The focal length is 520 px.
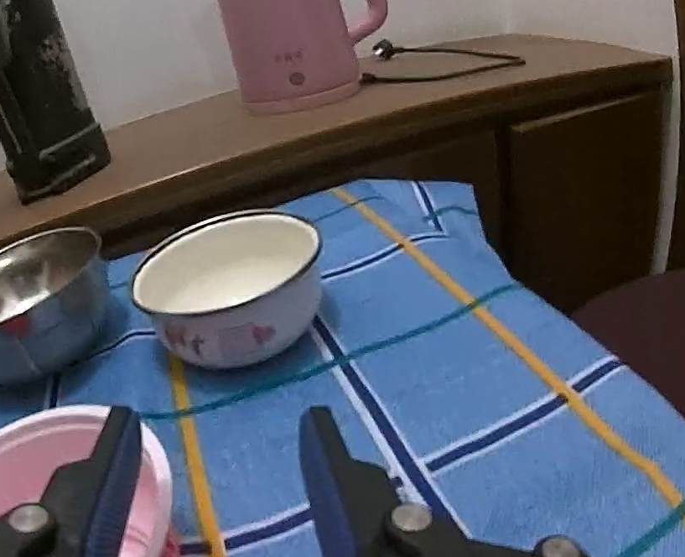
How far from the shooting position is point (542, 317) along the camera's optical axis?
0.258m

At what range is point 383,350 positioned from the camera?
0.846 ft

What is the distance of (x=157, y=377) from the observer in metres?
0.259

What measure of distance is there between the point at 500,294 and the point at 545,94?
0.362m

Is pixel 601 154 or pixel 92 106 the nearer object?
pixel 601 154

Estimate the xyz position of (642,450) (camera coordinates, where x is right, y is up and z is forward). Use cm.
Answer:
(12.7, -6.6, 17.6)

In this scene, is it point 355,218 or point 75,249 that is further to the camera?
point 355,218

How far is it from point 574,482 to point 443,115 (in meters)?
0.396

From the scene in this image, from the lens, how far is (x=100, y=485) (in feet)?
0.269

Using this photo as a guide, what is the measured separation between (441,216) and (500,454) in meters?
0.262

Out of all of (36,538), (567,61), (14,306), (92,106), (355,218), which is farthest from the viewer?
(92,106)

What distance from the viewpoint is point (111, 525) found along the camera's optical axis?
81mm

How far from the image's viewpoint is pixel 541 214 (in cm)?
57.2

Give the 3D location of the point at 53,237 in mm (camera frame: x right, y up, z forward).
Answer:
(-198, 30, 314)

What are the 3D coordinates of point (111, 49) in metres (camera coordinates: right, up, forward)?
(-0.337, 0.361, 0.680)

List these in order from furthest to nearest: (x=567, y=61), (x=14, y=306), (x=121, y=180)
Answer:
1. (x=567, y=61)
2. (x=121, y=180)
3. (x=14, y=306)

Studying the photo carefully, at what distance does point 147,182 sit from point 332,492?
0.387 metres

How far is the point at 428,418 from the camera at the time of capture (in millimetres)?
215

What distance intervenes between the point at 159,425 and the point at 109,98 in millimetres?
657

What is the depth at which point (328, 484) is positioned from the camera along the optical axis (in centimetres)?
9.5

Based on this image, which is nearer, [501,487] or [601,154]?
[501,487]

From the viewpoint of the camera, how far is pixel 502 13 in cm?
90.0

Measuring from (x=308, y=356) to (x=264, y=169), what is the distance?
0.765 ft
